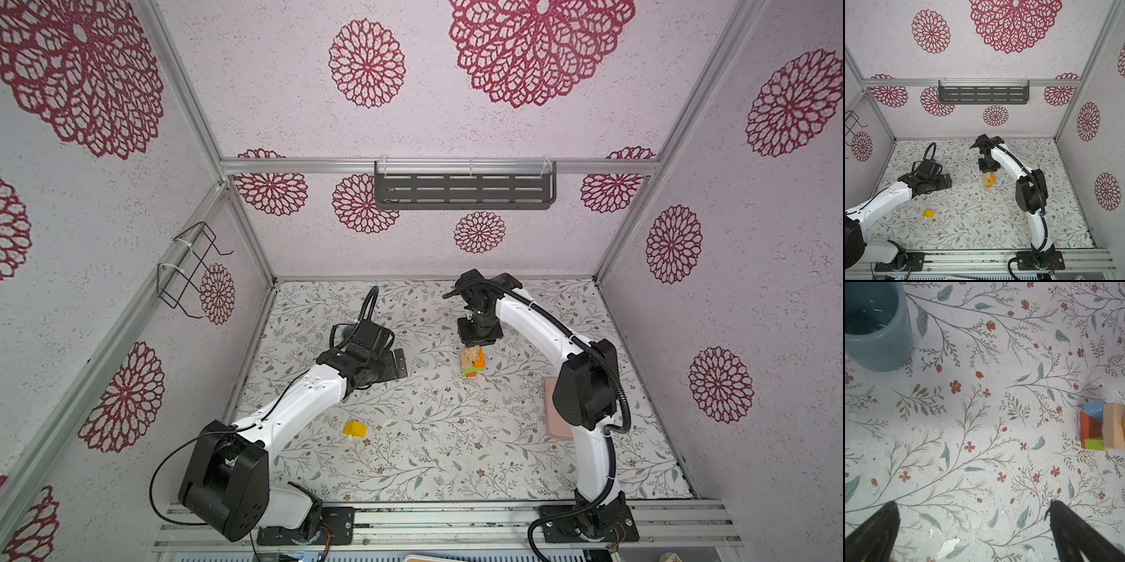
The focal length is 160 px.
My fingers vs the tower at pixel (1112, 427): how far apart, left to right?
Answer:
Right 18.6 cm.
For this image, determine the depth of the tower at pixel (1112, 427).
Answer:
Approx. 21.1 cm.
